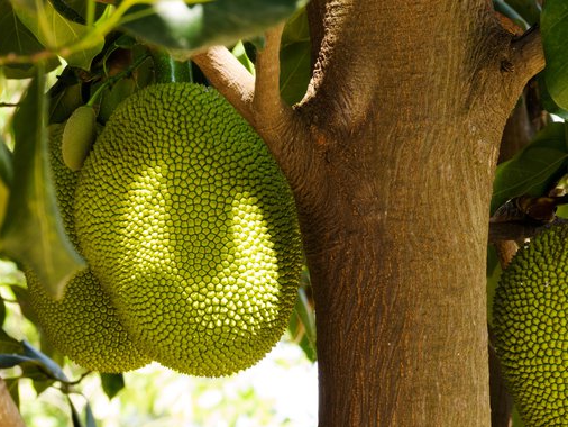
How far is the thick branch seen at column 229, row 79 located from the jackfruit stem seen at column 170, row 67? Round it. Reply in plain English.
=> That's roughly 0.3 m.
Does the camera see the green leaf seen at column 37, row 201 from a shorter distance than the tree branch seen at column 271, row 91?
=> Yes
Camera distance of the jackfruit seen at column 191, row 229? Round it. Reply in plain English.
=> The camera is 1.7 m from the jackfruit seen at column 191, row 229.
